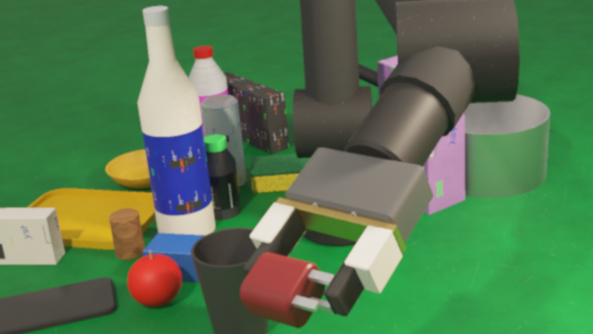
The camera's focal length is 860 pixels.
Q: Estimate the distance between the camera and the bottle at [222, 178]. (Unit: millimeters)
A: Approx. 1149 mm
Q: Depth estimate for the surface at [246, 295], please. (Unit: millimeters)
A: Approx. 583 mm
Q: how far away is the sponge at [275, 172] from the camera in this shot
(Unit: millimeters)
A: Approx. 1228 mm
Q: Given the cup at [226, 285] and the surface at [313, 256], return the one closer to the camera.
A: The cup at [226, 285]
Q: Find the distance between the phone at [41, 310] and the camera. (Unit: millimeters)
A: Approx. 988 mm
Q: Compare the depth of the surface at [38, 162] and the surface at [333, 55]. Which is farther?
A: The surface at [38, 162]
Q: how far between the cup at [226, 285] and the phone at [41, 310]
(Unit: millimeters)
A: Approx. 256 mm
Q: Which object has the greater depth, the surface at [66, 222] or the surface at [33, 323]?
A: The surface at [66, 222]
